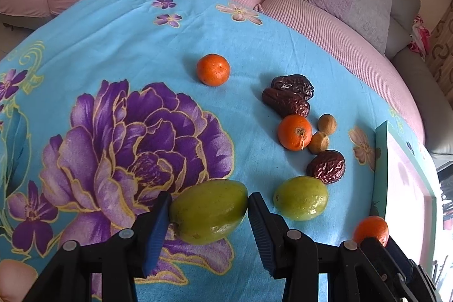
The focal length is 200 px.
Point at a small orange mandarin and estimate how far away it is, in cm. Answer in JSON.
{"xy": [213, 69], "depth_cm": 19.2}
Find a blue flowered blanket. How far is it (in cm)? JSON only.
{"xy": [97, 116], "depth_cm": 15.7}
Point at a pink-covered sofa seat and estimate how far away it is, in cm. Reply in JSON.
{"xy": [285, 6], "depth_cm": 42.8}
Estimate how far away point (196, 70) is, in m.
0.201
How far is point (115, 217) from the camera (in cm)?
12.6
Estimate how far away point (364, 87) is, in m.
0.315
